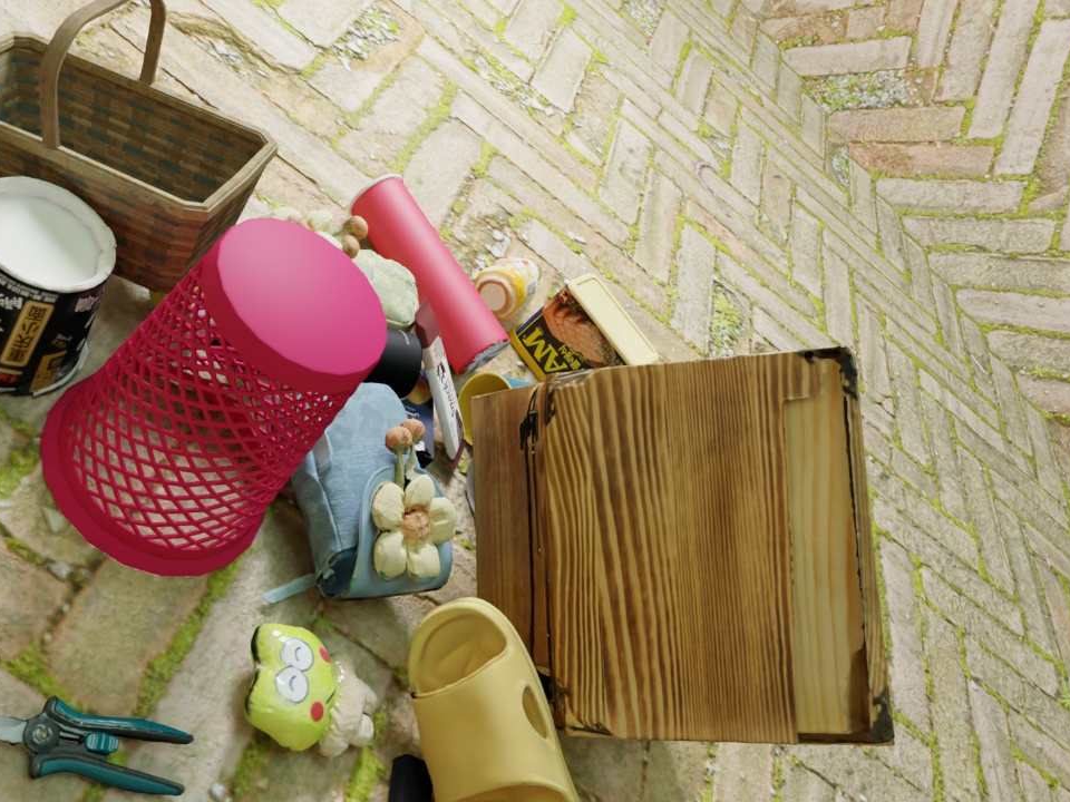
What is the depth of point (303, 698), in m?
0.71
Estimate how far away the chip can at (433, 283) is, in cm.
109.3
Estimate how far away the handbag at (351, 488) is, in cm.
82.3
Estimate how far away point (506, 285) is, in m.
1.16
